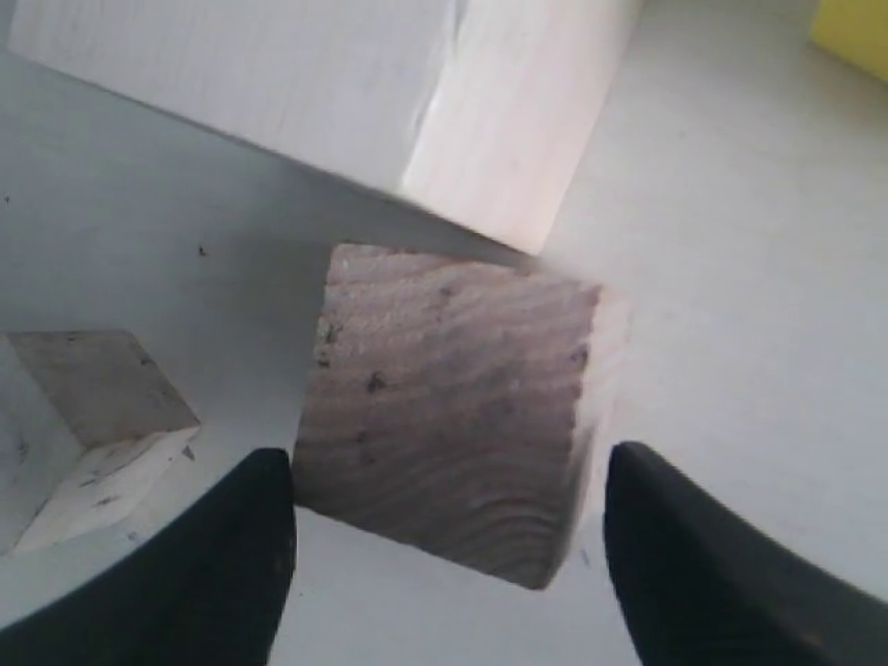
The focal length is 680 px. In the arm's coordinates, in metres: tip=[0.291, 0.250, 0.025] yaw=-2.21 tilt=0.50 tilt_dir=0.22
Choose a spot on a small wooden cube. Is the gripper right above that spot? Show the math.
Small wooden cube: pixel (90, 423)
Going straight down, the gripper lands at: (450, 497)
Gap right in the image: about -0.095 m
Gap up in the image: about 0.003 m
Image right, in the arm's axes = (cos(yaw), sin(yaw)) = (cos(-2.21), sin(-2.21)) = (-0.597, -0.803)
Image up, in the arm's axes = (-sin(yaw), cos(yaw)) = (0.803, -0.597)
Move = gap right * image right + gap up * image up = -0.095 * (-0.597, -0.803) + 0.003 * (0.803, -0.597) = (0.059, 0.074) m
New position = tip + move = (0.291, 0.250) + (0.059, 0.074) = (0.350, 0.324) m
Distance to move = sqrt(0.059^2 + 0.074^2) = 0.095 m
Lined up (within 0.02 m)? 0.095 >= 0.02, so no
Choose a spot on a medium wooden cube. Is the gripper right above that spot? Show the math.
Medium wooden cube: pixel (451, 418)
Going straight down, the gripper lands at: (450, 497)
Gap right in the image: about 0.003 m
Gap up in the image: about 0.016 m
Image right, in the arm's axes = (cos(yaw), sin(yaw)) = (cos(-2.21), sin(-2.21)) = (-0.597, -0.803)
Image up, in the arm's axes = (-sin(yaw), cos(yaw)) = (0.803, -0.597)
Move = gap right * image right + gap up * image up = 0.003 * (-0.597, -0.803) + 0.016 * (0.803, -0.597) = (0.011, -0.012) m
New position = tip + move = (0.291, 0.250) + (0.011, -0.012) = (0.302, 0.238) m
Distance to move = sqrt(0.011^2 + (-0.012)^2) = 0.016 m
Lined up (within 0.02 m)? 0.016 < 0.02, so yes
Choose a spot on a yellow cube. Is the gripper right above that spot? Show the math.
Yellow cube: pixel (854, 33)
Going straight down, the gripper lands at: (450, 497)
Gap right in the image: about 0.064 m
Gap up in the image: about 0.085 m
Image right, in the arm's axes = (cos(yaw), sin(yaw)) = (cos(-2.21), sin(-2.21)) = (-0.597, -0.803)
Image up, in the arm's axes = (-sin(yaw), cos(yaw)) = (0.803, -0.597)
Move = gap right * image right + gap up * image up = 0.064 * (-0.597, -0.803) + 0.085 * (0.803, -0.597) = (0.030, -0.102) m
New position = tip + move = (0.291, 0.250) + (0.030, -0.102) = (0.321, 0.148) m
Distance to move = sqrt(0.030^2 + (-0.102)^2) = 0.106 m
Lined up (within 0.02 m)? 0.106 >= 0.02, so no
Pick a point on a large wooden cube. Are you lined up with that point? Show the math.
Large wooden cube: pixel (348, 97)
Going straight down, the gripper lands at: (450, 497)
Gap right in the image: about -0.003 m
Gap up in the image: about 0.063 m
Image right, in the arm's axes = (cos(yaw), sin(yaw)) = (cos(-2.21), sin(-2.21)) = (-0.597, -0.803)
Image up, in the arm's axes = (-sin(yaw), cos(yaw)) = (0.803, -0.597)
Move = gap right * image right + gap up * image up = -0.003 * (-0.597, -0.803) + 0.063 * (0.803, -0.597) = (0.052, -0.035) m
New position = tip + move = (0.291, 0.250) + (0.052, -0.035) = (0.343, 0.215) m
Distance to move = sqrt(0.052^2 + (-0.035)^2) = 0.063 m
Lined up (within 0.02 m)? 0.063 >= 0.02, so no
